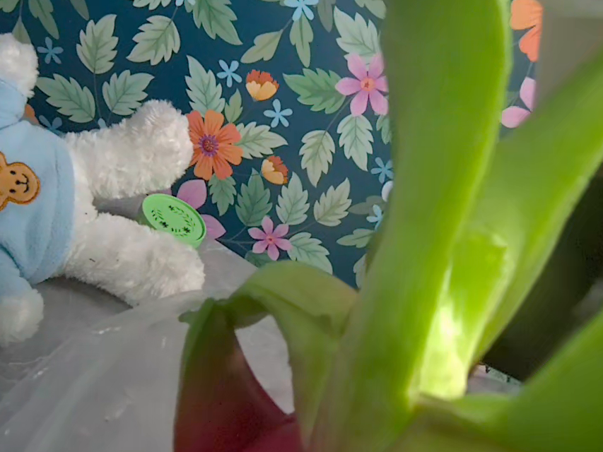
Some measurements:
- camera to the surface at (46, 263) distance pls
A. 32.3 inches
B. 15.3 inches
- B.
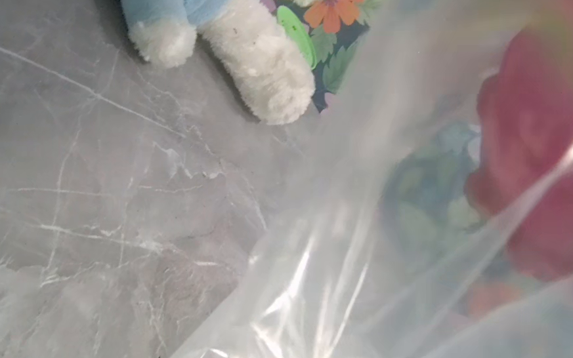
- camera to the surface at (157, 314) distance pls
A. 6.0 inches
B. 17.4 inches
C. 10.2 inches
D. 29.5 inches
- C.
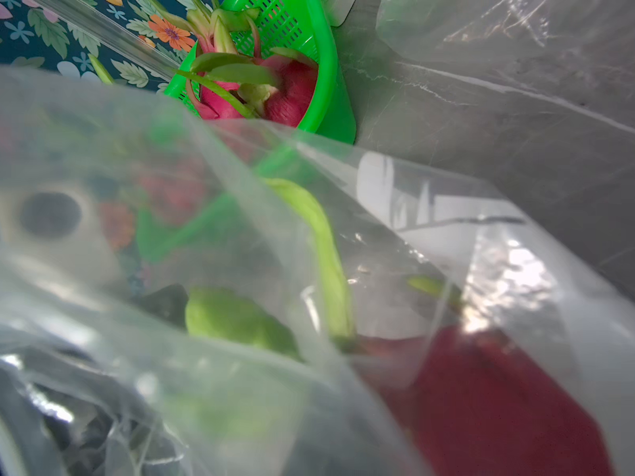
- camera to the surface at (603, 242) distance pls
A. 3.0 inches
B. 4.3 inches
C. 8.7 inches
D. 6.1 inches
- D.
